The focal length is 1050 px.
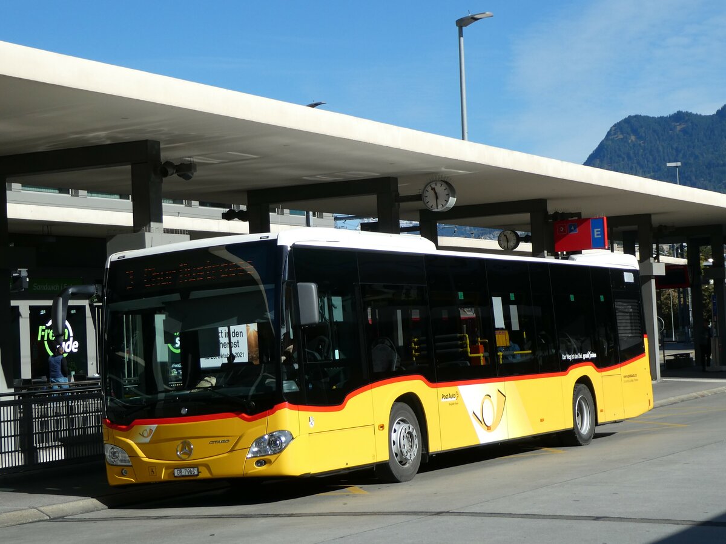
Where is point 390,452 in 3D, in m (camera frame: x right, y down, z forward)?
(0.32, 2.12, 12.40)

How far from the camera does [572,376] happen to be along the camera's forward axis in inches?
666

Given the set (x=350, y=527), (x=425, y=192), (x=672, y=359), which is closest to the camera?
(x=350, y=527)

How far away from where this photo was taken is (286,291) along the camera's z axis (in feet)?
36.5

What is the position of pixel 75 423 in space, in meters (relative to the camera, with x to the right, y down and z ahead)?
(-4.10, 2.16, 15.01)

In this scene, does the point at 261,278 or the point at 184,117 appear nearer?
the point at 261,278

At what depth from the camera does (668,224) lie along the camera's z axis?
36441 mm

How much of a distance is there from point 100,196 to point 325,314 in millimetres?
22240

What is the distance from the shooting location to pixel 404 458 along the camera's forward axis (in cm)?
1271

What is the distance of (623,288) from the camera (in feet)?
62.7

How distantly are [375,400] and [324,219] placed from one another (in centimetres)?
3067

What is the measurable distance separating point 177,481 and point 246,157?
7.63 m

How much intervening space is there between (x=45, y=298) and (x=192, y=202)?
7048mm

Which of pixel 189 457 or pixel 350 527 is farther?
pixel 189 457

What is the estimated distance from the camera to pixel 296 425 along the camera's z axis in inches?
433

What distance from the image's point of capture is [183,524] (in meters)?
10.3

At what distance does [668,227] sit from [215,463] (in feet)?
90.5

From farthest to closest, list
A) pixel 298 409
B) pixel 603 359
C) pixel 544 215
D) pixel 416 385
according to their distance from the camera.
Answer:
pixel 544 215
pixel 603 359
pixel 416 385
pixel 298 409

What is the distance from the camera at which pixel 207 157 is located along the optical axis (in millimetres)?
18577

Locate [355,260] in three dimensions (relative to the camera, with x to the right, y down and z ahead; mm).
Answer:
(-93, -135, 12406)

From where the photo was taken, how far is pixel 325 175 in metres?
21.4

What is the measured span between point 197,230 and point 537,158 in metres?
12.0

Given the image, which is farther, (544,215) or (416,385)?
(544,215)
